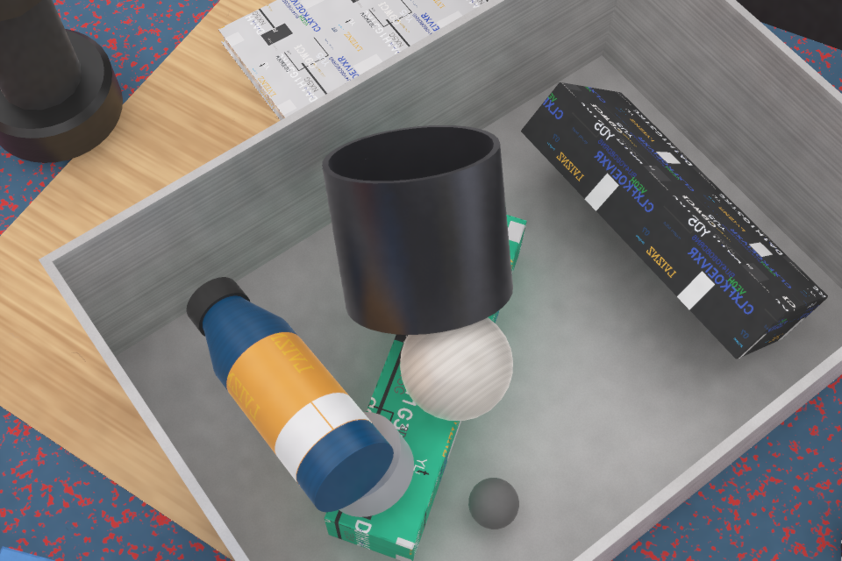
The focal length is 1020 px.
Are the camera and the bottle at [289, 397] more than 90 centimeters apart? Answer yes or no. No.
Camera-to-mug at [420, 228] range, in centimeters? 46.2 centimeters.
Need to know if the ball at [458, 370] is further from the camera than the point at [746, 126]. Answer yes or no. No.
